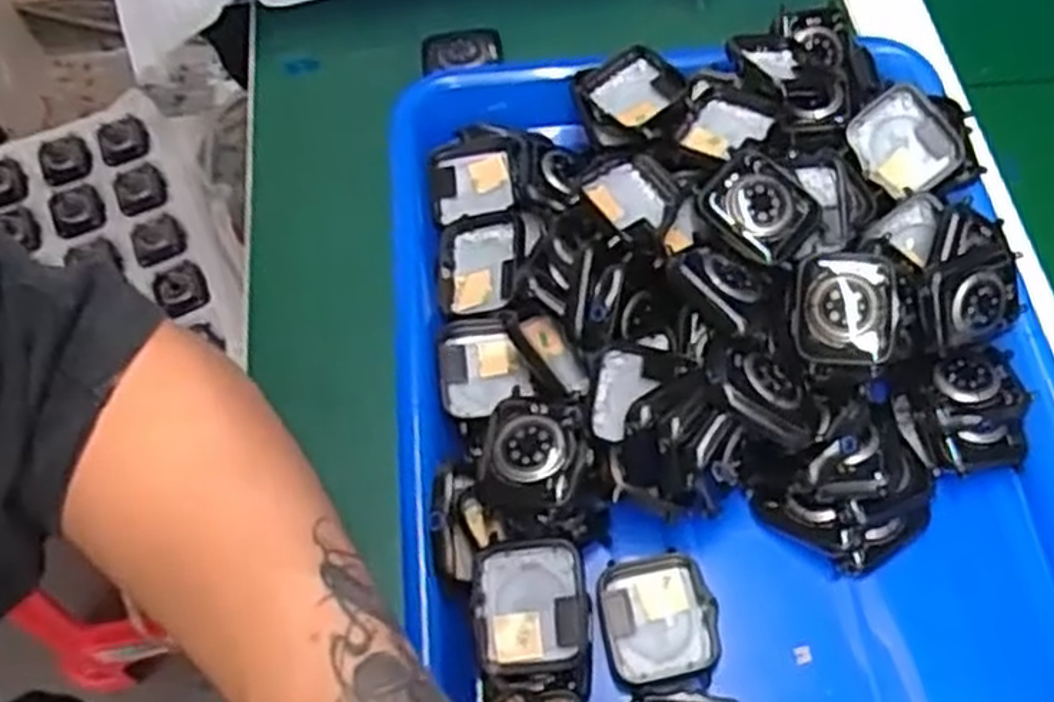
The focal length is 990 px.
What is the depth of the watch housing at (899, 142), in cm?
40.8
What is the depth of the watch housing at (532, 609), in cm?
33.3
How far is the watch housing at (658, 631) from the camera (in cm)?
34.3
